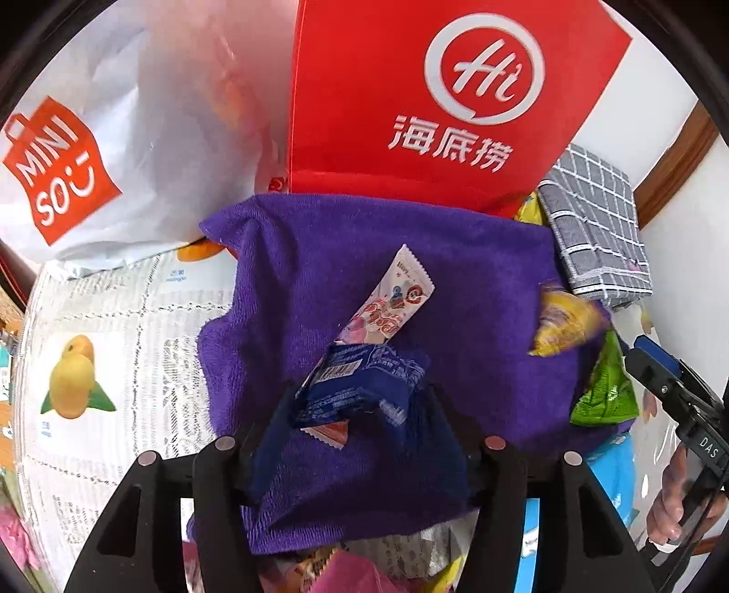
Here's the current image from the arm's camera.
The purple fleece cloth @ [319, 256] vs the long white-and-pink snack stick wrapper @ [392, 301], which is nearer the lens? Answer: The long white-and-pink snack stick wrapper is nearer the lens.
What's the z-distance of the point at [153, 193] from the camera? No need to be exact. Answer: I'd say 12cm.
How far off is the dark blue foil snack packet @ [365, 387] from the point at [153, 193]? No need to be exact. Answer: It's about 16cm.
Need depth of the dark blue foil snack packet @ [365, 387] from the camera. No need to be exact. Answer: Depth: 11cm.
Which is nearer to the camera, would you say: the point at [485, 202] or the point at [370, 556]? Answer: Should be the point at [370, 556].
